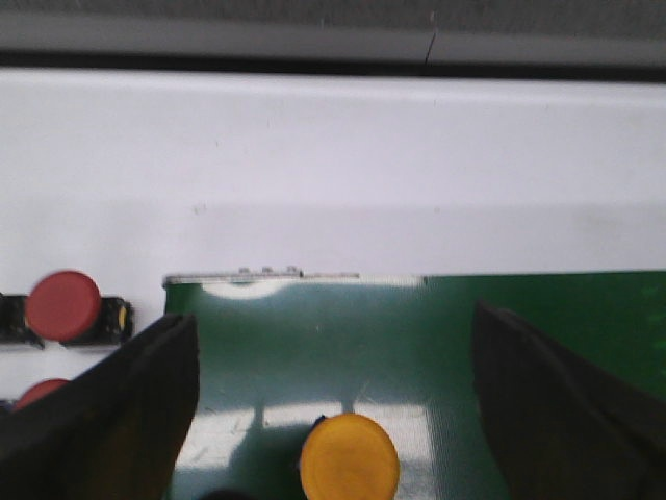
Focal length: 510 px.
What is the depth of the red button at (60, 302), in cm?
28.6
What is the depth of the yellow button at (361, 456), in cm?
19.0
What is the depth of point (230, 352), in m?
0.28
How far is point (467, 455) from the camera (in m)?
0.27
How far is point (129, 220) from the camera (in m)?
0.37
